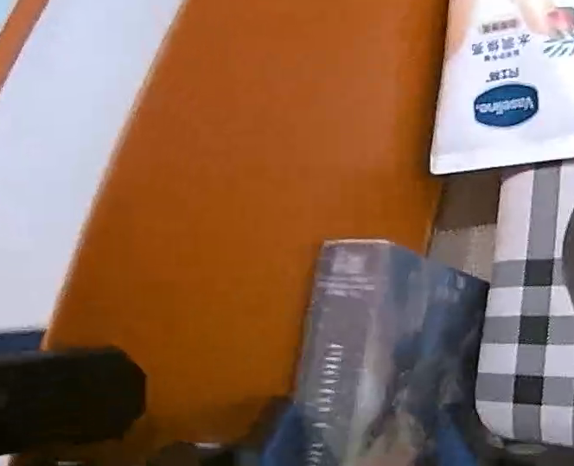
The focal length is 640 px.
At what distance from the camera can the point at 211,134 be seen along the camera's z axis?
154 mm

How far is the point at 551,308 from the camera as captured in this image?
16.1 centimetres

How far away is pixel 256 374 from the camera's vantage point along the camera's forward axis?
157mm

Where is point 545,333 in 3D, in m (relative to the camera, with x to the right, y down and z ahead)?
(0.068, 0.026, 0.160)

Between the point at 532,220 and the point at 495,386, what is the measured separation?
48 mm

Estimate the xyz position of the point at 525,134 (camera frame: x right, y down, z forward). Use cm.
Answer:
(7.0, -3.0, 18.4)

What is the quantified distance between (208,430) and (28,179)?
224 mm

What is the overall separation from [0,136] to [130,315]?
0.222m

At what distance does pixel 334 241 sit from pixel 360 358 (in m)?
0.045

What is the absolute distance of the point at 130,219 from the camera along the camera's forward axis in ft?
0.453

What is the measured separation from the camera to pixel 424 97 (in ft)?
0.719

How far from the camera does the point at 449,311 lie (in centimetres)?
16.9

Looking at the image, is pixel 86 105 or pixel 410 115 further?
pixel 86 105

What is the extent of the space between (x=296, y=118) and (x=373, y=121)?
0.034 m

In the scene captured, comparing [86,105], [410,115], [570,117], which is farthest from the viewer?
[86,105]

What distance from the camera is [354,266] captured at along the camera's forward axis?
6.32 inches

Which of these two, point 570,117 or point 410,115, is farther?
point 410,115

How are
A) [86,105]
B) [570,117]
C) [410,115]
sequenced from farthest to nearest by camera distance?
[86,105], [410,115], [570,117]

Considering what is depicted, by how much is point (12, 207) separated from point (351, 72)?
0.204m

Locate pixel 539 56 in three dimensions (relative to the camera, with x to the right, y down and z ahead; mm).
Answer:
(76, -56, 185)

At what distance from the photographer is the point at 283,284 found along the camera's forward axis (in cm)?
16.7

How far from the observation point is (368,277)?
156mm
